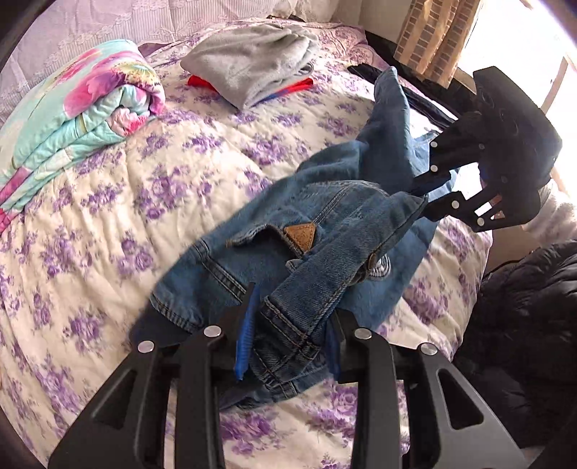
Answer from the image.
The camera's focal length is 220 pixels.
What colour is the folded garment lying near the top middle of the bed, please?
The folded garment is grey.
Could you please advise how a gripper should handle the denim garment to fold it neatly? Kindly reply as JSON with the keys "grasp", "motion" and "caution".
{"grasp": "Pinch a single edge or corner of the denim firmly between the jaws", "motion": "Lift slowly, spread the garment flat, then bring one edge over to the other", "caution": "Avoid pinching the bedding underneath along with the denim"}
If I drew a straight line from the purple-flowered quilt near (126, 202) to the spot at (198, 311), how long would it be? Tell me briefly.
Just about 16.9 centimeters.
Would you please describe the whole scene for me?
A rumpled denim garment lies on a bed covered with flower-patterned bedding, with black gripper jaws at the bottom of the view and another black gripper reaching in from the right. Other folded fabrics rest further back on the bed, including a brightly coloured one on the left. A dark, puffy item is visible at the right edge.
